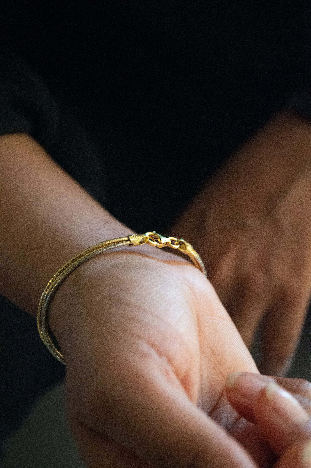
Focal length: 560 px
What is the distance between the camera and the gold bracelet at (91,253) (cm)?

19.2 cm

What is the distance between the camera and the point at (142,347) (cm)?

16.1 cm

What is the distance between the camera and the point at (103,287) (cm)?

17.7 cm

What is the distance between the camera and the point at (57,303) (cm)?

19.0 cm

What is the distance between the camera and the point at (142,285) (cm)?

18.0 cm

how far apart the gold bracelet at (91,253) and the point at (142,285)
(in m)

0.023 m

